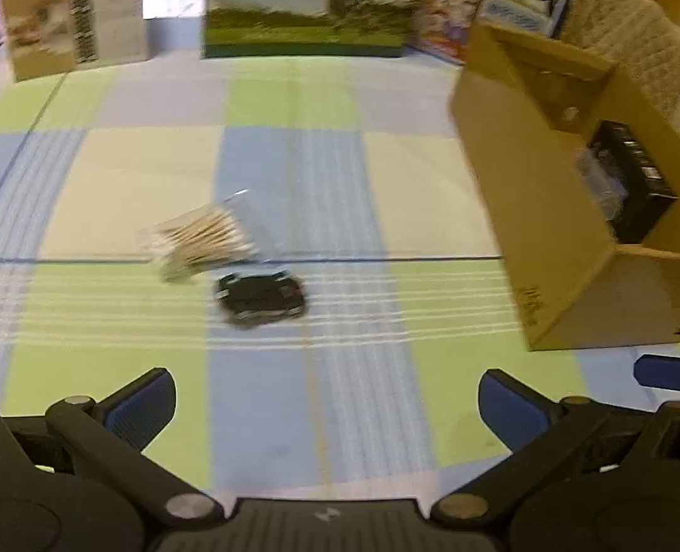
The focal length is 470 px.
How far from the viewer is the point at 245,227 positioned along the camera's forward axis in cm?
38.2

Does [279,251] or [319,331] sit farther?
[279,251]

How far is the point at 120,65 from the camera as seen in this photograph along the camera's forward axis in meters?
0.496

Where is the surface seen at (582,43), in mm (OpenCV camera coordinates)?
(423, -398, 657)

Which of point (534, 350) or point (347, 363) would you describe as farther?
point (534, 350)

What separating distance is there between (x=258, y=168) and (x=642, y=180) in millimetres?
396

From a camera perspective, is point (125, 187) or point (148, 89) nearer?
point (125, 187)

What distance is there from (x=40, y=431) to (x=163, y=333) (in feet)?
0.784

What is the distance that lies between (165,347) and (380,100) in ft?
1.267

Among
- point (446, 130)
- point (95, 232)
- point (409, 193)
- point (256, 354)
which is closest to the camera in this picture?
point (256, 354)

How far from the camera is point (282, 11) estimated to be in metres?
0.504

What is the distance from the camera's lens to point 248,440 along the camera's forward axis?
279mm

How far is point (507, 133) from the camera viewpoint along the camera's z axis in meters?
0.397

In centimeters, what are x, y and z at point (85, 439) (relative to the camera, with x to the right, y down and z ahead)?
(-4.9, 3.2, 7.6)

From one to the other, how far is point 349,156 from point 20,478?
436mm

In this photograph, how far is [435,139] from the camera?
0.506 meters

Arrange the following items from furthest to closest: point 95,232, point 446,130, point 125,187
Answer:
point 446,130 → point 125,187 → point 95,232

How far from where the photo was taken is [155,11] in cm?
126.7

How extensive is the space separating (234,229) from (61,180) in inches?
7.33

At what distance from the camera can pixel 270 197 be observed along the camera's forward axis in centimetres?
40.8

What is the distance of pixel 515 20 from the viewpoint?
546mm

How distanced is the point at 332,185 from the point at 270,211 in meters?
0.069

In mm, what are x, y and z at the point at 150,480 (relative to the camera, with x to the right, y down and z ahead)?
(-30, 34, 66)
